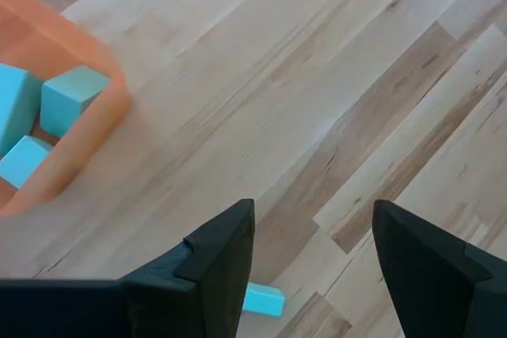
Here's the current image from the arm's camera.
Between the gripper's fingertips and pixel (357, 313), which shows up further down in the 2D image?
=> Pixel (357, 313) is further down in the 2D image.
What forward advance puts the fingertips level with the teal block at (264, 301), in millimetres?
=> The fingertips would draw even with the teal block at (264, 301) after a forward move of 97 mm.
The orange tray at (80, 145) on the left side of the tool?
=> yes
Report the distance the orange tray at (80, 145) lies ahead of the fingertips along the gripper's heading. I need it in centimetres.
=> To be level with the orange tray at (80, 145), the gripper must still advance 12.7 cm.
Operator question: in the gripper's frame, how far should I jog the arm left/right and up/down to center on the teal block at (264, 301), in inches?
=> The in-plane displacement from the gripper axis to the teal block at (264, 301) amounts to 1.1 in to the left and 5.0 in down.
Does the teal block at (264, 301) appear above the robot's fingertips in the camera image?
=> No.
